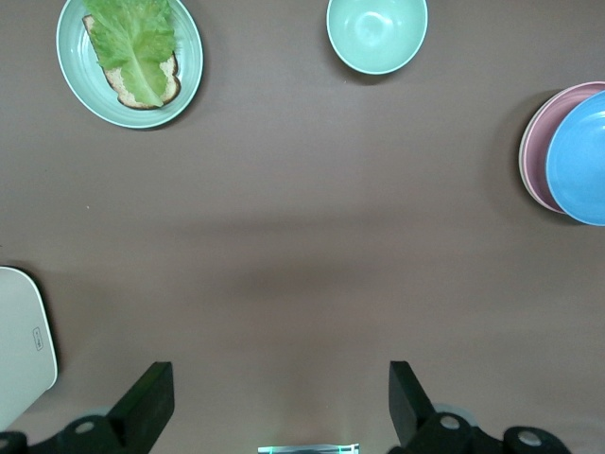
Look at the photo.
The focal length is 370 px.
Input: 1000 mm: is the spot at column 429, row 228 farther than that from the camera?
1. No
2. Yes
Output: 1
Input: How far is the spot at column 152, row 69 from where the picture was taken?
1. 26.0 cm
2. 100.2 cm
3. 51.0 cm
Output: 3
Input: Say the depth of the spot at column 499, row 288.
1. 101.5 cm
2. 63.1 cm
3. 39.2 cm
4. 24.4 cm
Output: 2
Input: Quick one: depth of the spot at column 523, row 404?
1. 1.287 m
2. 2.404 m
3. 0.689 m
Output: 3
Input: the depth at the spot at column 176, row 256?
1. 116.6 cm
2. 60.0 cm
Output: 2
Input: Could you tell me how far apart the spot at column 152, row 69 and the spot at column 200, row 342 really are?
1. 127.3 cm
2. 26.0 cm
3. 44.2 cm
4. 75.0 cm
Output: 3
